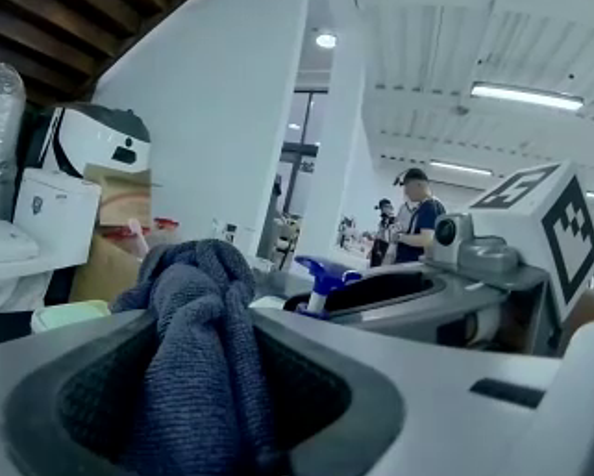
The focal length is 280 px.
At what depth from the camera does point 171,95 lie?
141.7 centimetres

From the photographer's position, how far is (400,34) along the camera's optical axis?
2278mm

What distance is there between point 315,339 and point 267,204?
52.27 inches

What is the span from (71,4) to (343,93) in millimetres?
2048

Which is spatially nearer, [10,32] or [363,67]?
[10,32]

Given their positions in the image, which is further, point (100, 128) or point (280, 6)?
point (280, 6)

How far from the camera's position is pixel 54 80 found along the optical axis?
135.6 cm

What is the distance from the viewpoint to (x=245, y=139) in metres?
1.331

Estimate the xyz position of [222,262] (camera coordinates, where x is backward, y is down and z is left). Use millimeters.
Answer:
(-110, 10, 28)

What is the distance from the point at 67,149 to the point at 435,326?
1441 mm

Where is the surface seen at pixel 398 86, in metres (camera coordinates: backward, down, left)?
(-3.267, -1.780, -1.365)

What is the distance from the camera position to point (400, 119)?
4040 mm

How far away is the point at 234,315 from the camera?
0.306ft

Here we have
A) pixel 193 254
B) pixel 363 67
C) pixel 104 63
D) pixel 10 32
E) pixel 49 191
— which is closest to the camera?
pixel 193 254

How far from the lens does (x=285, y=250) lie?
254.7 centimetres

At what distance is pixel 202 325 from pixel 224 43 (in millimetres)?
1728

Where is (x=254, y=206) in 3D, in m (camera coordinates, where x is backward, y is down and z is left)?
(-1.337, -0.148, 0.198)

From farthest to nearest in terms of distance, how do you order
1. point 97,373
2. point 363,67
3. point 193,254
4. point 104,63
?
point 363,67, point 104,63, point 193,254, point 97,373

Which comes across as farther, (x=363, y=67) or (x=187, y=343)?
(x=363, y=67)

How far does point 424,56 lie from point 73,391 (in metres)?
3.401

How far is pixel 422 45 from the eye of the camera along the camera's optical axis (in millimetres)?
2382

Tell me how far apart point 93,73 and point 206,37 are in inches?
39.74

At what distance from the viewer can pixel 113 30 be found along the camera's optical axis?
51.40 inches
